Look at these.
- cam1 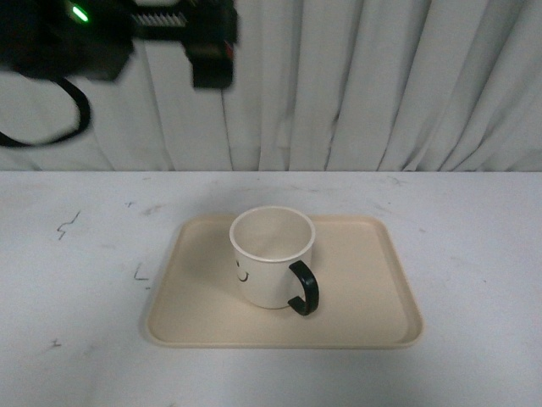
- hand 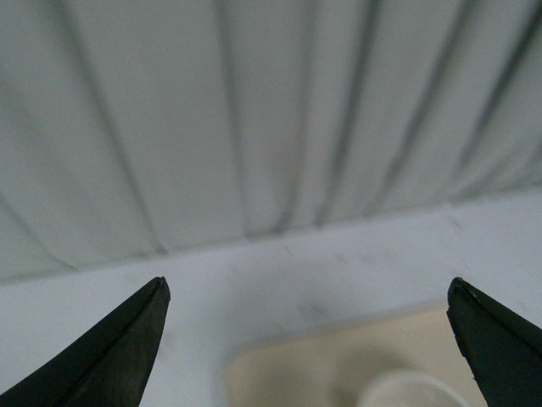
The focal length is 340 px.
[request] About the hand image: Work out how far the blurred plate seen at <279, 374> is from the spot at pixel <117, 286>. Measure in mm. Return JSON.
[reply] {"estimate_mm": 226}
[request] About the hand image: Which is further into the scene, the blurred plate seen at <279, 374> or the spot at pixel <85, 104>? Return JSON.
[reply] {"estimate": "blurred plate seen at <279, 374>"}
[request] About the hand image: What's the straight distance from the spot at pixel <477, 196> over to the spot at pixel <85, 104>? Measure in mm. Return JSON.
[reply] {"estimate_mm": 531}
